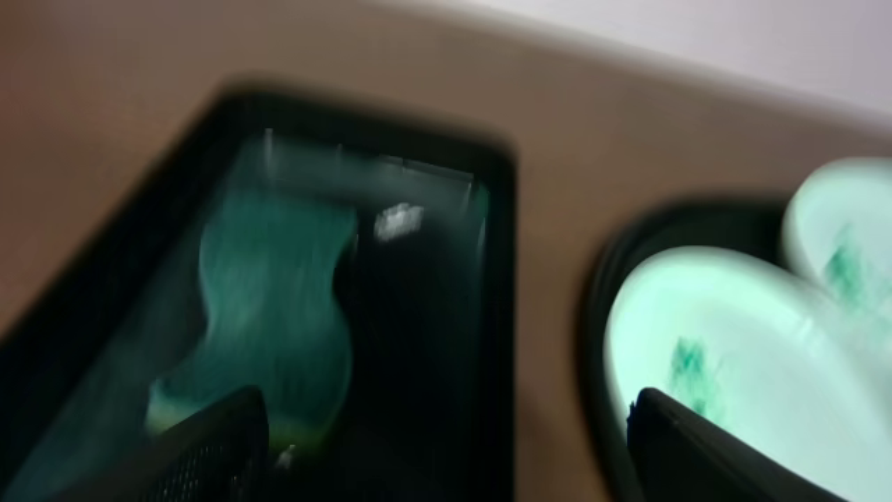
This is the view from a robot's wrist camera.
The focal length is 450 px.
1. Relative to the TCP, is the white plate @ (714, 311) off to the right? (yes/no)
yes
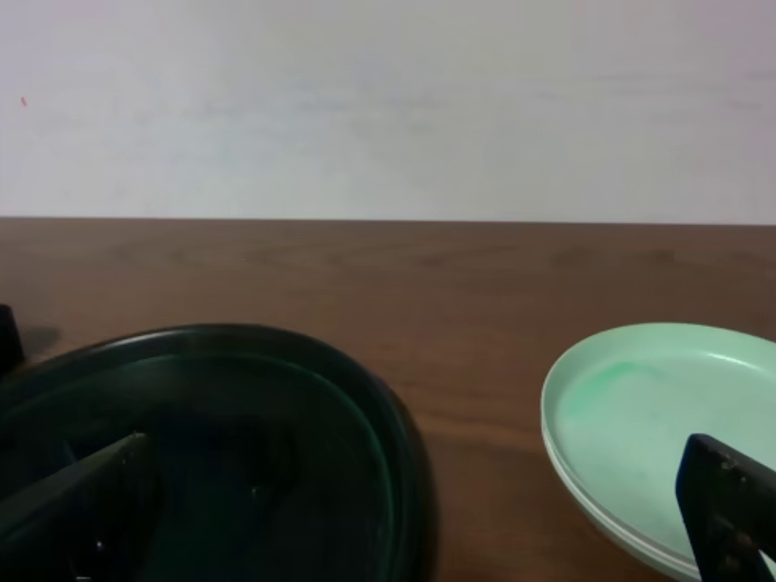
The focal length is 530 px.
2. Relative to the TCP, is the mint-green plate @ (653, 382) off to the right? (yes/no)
yes
